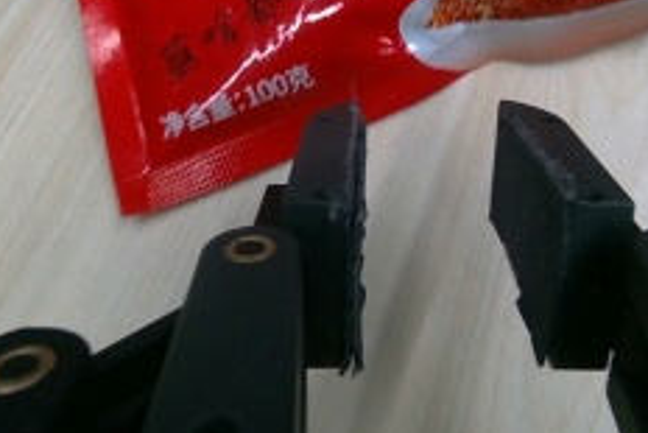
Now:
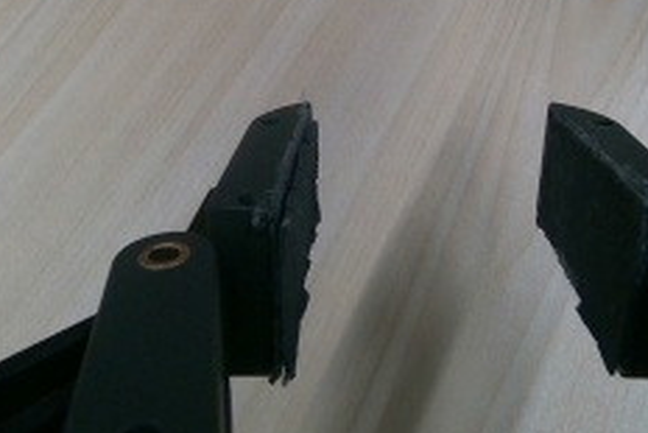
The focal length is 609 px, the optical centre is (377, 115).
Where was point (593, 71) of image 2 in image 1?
hidden
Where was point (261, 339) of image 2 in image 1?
on the gripper
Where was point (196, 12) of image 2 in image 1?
[91, 316]
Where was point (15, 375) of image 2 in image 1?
on the gripper
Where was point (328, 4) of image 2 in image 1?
hidden
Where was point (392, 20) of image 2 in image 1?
hidden
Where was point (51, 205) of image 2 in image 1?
out of view
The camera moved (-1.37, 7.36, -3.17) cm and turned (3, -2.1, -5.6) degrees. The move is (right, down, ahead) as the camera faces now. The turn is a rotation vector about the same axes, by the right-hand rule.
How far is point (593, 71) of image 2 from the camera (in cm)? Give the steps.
Match in image 1: hidden, so can't triangulate
Depth by eye ≈ 15.8 cm
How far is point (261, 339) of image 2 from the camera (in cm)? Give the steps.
Match in image 1: it moves with the camera, so can't triangulate
Depth by eye ≈ 7.6 cm
